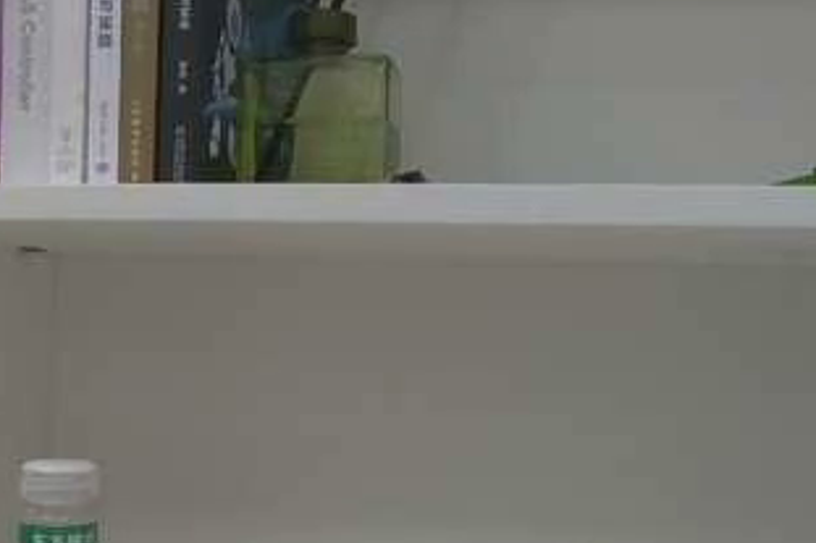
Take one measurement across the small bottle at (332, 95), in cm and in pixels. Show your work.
Physical span ≈ 9.0 cm
Endpoints: (240, 95), (397, 95)
Apparent span = 397 - 240 = 157 px
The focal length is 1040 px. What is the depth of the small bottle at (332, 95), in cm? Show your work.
Depth = focal length · physical span / apparent span = 1040 · 9.0 / 157 = 59.6 cm
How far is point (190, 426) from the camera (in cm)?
73.2
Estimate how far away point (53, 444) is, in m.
0.751
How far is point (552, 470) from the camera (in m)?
0.687
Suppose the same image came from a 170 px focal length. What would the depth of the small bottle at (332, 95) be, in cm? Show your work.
Depth = focal length · physical span / apparent span = 170 · 9.0 / 157 = 9.7 cm
